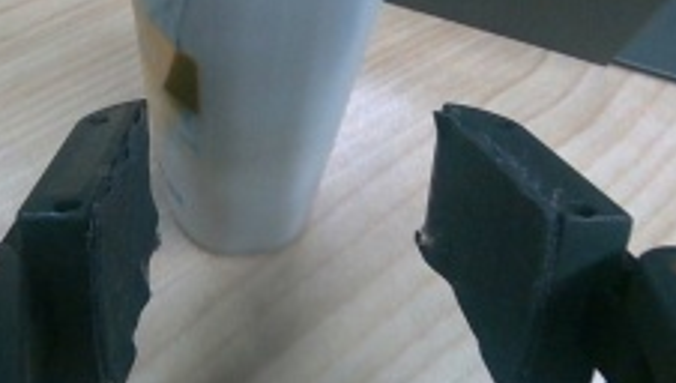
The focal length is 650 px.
Query: i need the depth for the pale bottle @ (x=258, y=1)
In cm, please. Roughly is fine. Tell me briefly.
Result: It's roughly 8 cm from the lens.
Query: How far apart, point to point, are the pale bottle @ (x=258, y=1) and the spot at pixel (x=345, y=175)? In cm, please. Roughly is fine. Tell me briefly.
Result: Roughly 8 cm.
Query: I'm trying to tell which is farther from the camera, the spot at pixel (x=76, y=166) or the spot at pixel (x=7, y=31). Tell me briefly.
Result: The spot at pixel (x=7, y=31).
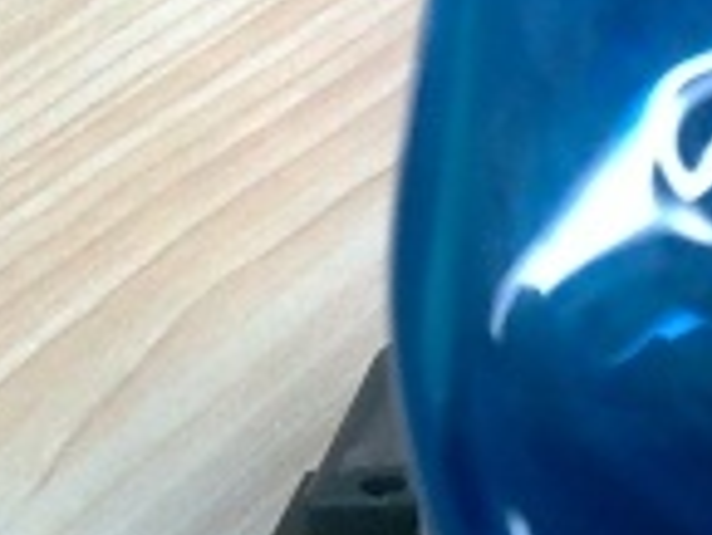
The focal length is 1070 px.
Query: i need the depth for the spot at pixel (x=71, y=120)
In cm, please. Roughly is fine. Tell me briefly.
Result: It's roughly 25 cm from the lens.
Query: How far apart, point to point, are the spot at pixel (x=71, y=120) and the spot at pixel (x=277, y=247)? In cm, please. Roughly is fine. Tell me briefly.
Result: Roughly 6 cm.
Query: I'm trying to tell which is farther from the camera, the spot at pixel (x=277, y=247) or the spot at pixel (x=2, y=26). Tell me briefly.
Result: The spot at pixel (x=2, y=26).
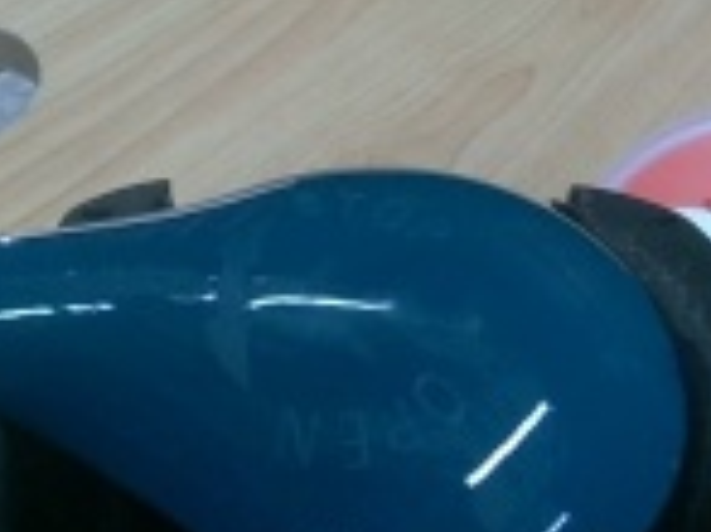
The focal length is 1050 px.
Query: i need the depth for the glossy blue cap @ (x=311, y=384)
In cm, please. Roughly is fine. Tell me briefly.
Result: It's roughly 7 cm from the lens.
Query: How far apart, point to point, are the spot at pixel (x=253, y=365) and the spot at pixel (x=118, y=113)? In cm, please. Roughly is fine. Tell me briefly.
Result: Roughly 22 cm.
Query: I'm trying to tell which is farther from the camera, the spot at pixel (x=471, y=350) or the spot at pixel (x=118, y=113). Tell me briefly.
Result: The spot at pixel (x=118, y=113).
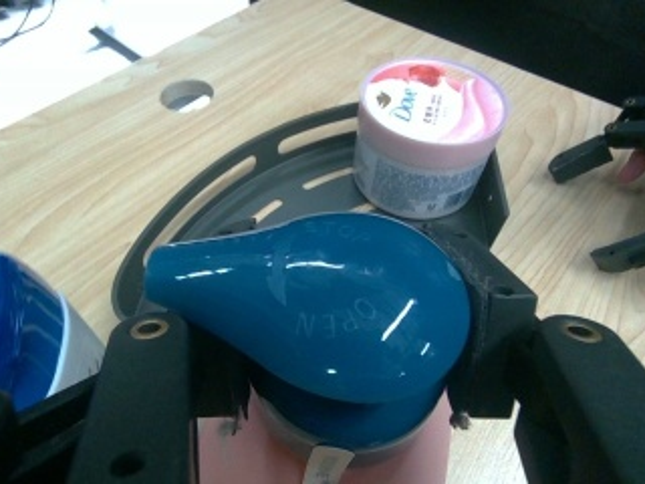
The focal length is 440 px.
Query: i need the depth for the pink bottle @ (x=325, y=454)
In cm, please. Roughly is fine. Tell me briefly.
Result: It's roughly 7 cm from the lens.
Query: How far apart, point to point, are the blue flip cap @ (x=315, y=311) and the spot at pixel (x=51, y=89)? In cm, please. Roughly is fine. Tell me briefly.
Result: Roughly 166 cm.
Query: I'm trying to tell which is farther from the camera, the blue flip cap @ (x=315, y=311) or the Dove jar @ (x=430, y=136). Tell me briefly.
Result: The Dove jar.
